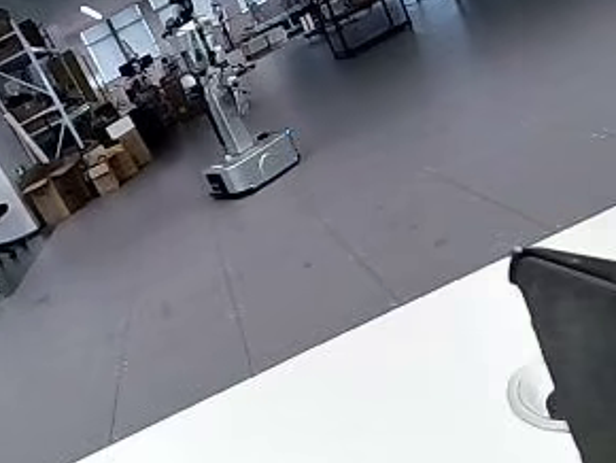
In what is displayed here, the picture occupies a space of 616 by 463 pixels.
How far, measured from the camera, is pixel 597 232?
46.0cm

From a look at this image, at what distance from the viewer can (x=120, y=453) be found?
1.463 feet

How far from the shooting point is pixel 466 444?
32.3 cm

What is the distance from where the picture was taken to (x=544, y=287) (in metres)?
0.095

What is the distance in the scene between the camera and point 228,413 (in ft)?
1.432

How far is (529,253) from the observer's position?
0.329 ft

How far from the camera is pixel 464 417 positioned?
341 mm

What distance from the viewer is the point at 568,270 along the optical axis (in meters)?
0.089
